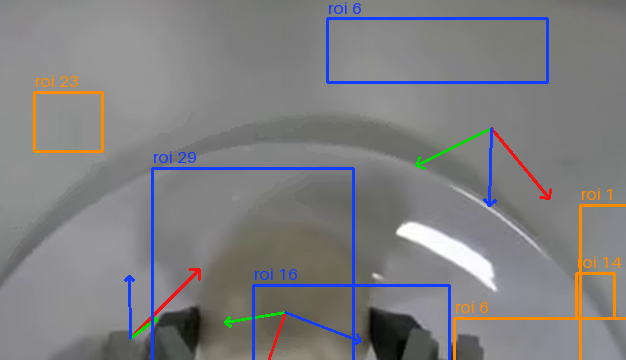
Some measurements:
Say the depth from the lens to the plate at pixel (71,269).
In this image, the depth of the plate at pixel (71,269) is roughly 21.0 centimeters.
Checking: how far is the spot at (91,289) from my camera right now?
The z-distance from the camera to the spot at (91,289) is 21.3 centimeters.
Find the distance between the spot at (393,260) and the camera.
The depth of the spot at (393,260) is 24.0 centimeters.
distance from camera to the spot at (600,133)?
The distance from the camera to the spot at (600,133) is 28.1 centimeters.
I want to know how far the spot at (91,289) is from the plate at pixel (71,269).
The 3D distance between the spot at (91,289) and the plate at pixel (71,269) comes to 1.2 centimeters.
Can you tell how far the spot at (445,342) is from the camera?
In camera coordinates, the spot at (445,342) has a depth of 24.2 centimeters.
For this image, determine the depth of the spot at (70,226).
The distance between the camera and the spot at (70,226) comes out to 20.9 centimeters.
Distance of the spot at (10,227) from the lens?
From the lens, the spot at (10,227) is about 23.0 centimeters away.
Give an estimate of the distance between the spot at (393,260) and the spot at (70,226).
Measured point to point, the spot at (393,260) and the spot at (70,226) are 14.5 centimeters apart.
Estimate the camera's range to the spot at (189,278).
The spot at (189,278) lies at roughly 22.8 centimeters from the camera.
